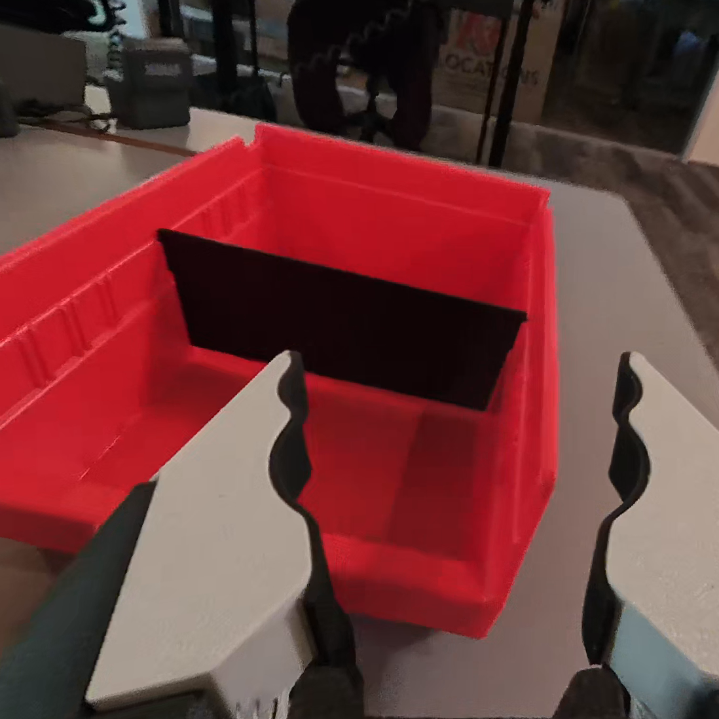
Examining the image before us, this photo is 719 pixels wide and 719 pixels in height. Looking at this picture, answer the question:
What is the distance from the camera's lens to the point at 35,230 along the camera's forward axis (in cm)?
47.0

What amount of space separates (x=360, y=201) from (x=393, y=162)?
1.45 inches

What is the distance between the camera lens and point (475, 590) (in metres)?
0.173

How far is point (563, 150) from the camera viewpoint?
337.3 centimetres

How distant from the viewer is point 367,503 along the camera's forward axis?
0.261 metres

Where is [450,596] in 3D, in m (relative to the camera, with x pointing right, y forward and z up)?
(0.032, 0.173, -0.082)

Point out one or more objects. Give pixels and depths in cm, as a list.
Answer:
- black divider (344, 319): 29.9 cm
- red bin (38, 347): 23.9 cm

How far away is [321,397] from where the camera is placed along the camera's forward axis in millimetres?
323

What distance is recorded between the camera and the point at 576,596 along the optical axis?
223mm

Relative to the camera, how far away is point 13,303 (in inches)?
9.00

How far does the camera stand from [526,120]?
3.753m

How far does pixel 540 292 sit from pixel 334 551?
0.159 m

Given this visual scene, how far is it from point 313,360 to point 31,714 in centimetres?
26.5

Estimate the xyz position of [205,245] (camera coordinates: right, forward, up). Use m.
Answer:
(-0.073, 0.292, 0.055)
